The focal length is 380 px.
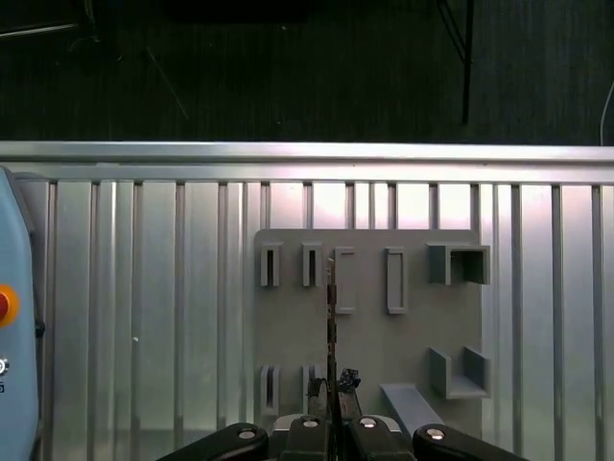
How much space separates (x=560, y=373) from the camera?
13.95 inches

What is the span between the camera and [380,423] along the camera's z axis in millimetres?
109

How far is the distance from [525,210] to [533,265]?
52 mm

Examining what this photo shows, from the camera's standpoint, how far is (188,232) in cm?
35.1

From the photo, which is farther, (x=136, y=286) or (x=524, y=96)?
(x=524, y=96)

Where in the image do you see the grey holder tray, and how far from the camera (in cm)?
(413,327), 34.6 cm

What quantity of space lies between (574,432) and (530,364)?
0.248ft

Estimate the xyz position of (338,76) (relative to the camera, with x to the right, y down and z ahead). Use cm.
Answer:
(10.0, -49.0, 116.7)

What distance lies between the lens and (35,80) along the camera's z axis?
1154 millimetres

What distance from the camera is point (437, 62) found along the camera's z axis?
1180 mm

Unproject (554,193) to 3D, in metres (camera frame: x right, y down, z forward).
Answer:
(0.239, -0.040, 0.361)

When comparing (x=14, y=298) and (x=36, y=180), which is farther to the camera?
(x=36, y=180)

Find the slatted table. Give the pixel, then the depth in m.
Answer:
(145, 289), 0.347 m

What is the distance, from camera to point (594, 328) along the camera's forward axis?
35.7cm

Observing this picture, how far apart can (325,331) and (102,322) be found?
20.5 cm

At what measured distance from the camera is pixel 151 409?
0.35m

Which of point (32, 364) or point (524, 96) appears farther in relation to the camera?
point (524, 96)

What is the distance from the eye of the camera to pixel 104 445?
0.34 m

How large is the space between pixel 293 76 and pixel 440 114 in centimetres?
47.1
